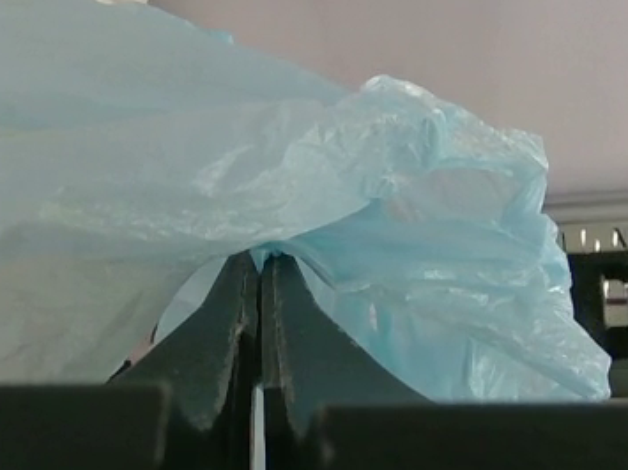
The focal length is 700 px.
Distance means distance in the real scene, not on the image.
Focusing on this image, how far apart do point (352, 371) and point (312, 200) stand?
35 mm

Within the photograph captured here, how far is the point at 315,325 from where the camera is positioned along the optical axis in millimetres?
101

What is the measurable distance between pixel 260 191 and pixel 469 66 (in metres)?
0.59

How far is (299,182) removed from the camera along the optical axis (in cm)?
10.9

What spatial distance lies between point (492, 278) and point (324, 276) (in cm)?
3.4

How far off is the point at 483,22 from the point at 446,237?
53.9cm

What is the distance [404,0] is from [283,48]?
0.411ft

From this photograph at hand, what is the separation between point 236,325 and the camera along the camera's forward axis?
0.325 feet

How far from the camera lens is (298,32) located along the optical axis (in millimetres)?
647

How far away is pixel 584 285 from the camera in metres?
0.54

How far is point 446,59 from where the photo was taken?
655 millimetres

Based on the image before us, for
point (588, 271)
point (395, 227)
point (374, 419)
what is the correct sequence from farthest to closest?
1. point (588, 271)
2. point (395, 227)
3. point (374, 419)

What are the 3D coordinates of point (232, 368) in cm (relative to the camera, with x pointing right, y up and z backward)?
(-1.0, -1.6, -8.5)

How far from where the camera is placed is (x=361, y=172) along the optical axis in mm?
116

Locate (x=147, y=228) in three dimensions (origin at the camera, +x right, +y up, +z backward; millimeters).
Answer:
(-26, 1, -107)

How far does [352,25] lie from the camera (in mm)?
635

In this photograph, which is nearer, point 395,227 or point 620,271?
point 395,227

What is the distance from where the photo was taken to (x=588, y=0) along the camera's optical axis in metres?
0.59

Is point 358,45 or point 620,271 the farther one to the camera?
point 358,45

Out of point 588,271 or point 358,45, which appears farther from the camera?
point 358,45

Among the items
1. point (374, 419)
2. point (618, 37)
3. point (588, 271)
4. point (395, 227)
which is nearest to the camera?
point (374, 419)

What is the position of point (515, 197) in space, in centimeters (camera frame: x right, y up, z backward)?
(4.0, 0.8, -14.1)

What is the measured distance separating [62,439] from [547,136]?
74.1 cm
